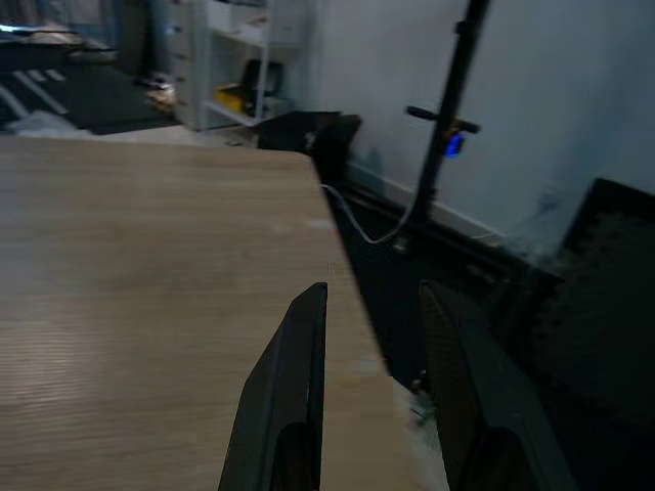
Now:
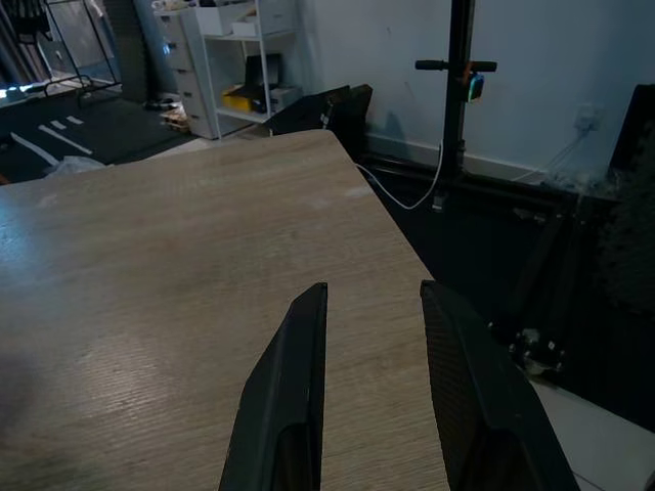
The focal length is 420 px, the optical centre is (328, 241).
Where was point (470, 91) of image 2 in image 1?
[451, 146]
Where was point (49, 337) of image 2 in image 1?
out of view
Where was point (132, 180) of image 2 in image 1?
[96, 159]
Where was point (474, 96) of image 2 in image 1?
[454, 152]
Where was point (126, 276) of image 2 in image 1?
[63, 260]
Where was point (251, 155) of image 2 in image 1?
[224, 163]
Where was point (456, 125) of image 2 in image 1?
[432, 174]
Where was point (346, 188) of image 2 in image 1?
[309, 218]
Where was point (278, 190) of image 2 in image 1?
[242, 205]
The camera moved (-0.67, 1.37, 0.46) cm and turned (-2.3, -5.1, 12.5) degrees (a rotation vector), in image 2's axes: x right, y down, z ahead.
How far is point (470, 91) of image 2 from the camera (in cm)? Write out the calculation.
Match in image 1: (451, 146)
Lens distortion: small
Without the rotation = (451, 146) rotated by (2.3, 5.1, -12.5) degrees = (467, 96)
Parallax in y = 96 - 91 = 5 px, too small to triangulate
Depth: about 121.5 cm
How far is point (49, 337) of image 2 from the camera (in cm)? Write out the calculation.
Match in image 1: out of view, so can't triangulate
Depth: about 28.4 cm
